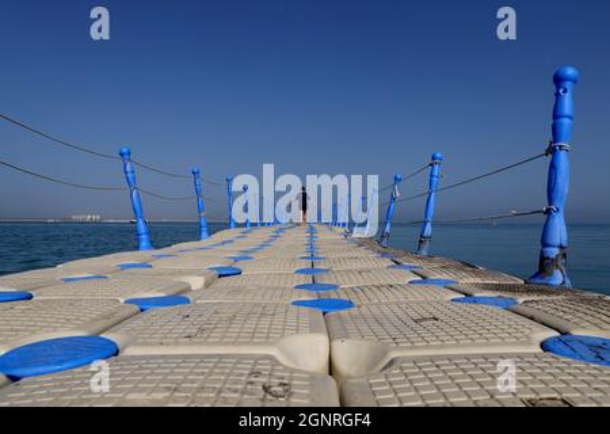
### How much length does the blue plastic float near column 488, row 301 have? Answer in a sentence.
End to end, the blue plastic float near column 488, row 301 spans about 0.19 meters.

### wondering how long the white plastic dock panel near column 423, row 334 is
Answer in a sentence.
The maximum extent of the white plastic dock panel near column 423, row 334 is roughly 0.50 meters.

